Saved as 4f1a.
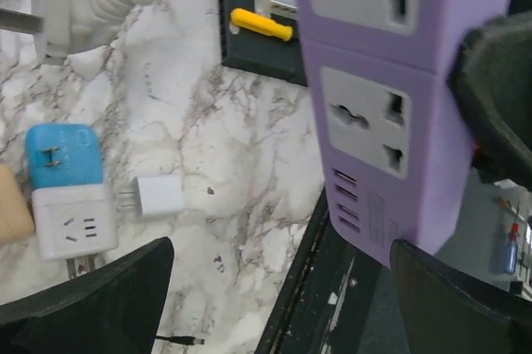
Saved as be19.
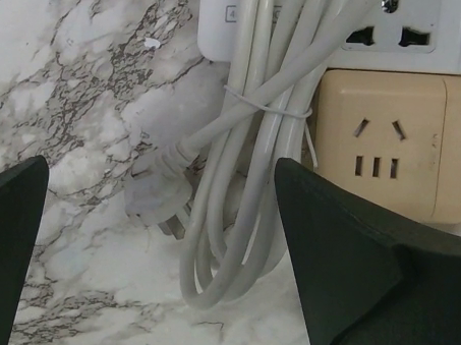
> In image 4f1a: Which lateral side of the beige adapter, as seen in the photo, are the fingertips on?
right
